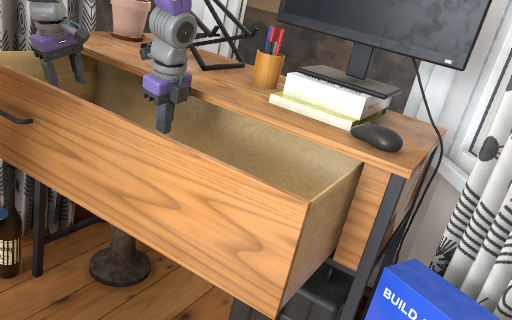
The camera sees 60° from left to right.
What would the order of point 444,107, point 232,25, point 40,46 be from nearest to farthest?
point 40,46, point 444,107, point 232,25

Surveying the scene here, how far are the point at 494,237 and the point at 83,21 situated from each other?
53.14 inches

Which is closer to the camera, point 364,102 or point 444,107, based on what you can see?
point 364,102

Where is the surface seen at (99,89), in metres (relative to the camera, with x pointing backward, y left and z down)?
(-1.318, 0.467, -0.210)

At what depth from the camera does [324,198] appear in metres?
0.700

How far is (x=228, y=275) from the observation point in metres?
0.724

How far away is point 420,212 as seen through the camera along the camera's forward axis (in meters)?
1.379

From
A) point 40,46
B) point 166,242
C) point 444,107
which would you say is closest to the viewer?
point 166,242

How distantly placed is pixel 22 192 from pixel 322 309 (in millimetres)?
1162

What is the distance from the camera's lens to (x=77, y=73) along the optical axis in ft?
3.490

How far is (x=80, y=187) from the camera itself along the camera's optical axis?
868 mm

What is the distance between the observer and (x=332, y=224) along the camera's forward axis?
82.2 centimetres

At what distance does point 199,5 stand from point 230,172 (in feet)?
3.856

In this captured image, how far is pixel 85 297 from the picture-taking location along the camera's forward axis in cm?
145.9

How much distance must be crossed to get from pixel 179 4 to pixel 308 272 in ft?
1.753

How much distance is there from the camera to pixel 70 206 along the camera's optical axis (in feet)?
5.517

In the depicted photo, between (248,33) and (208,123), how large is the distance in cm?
33.0

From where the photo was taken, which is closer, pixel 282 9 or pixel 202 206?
pixel 202 206

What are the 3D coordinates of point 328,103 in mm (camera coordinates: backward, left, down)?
(-966, -158, -123)

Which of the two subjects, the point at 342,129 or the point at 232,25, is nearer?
the point at 342,129

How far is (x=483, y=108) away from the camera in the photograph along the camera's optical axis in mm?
1182

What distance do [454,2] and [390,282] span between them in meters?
0.578

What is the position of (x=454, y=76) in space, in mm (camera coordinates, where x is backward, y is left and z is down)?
(-1301, -584, -246)
